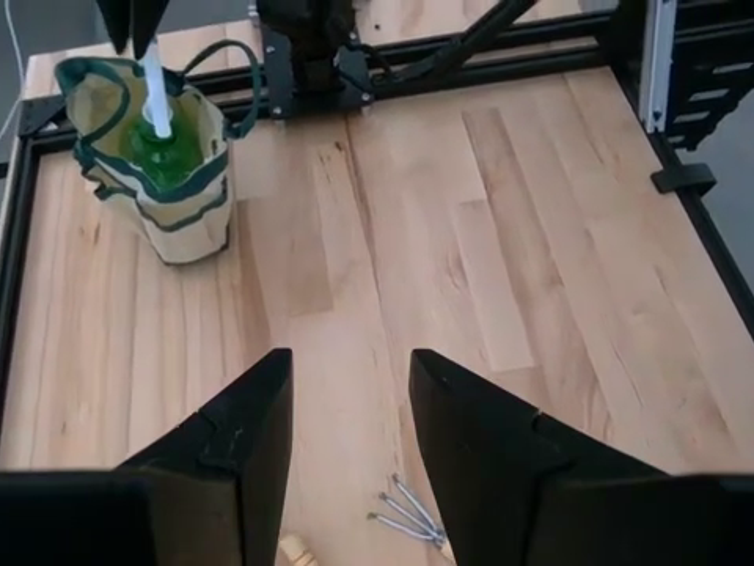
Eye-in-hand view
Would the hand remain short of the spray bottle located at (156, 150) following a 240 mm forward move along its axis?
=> Yes
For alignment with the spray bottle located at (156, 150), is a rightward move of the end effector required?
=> No
